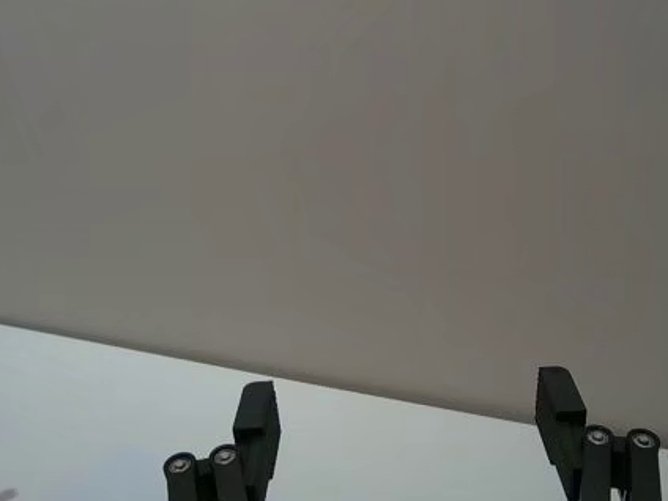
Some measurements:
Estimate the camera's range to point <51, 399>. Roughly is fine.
51 cm

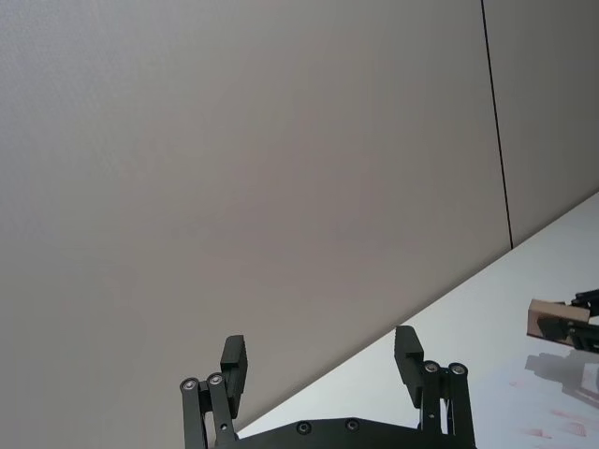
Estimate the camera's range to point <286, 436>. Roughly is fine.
12 cm

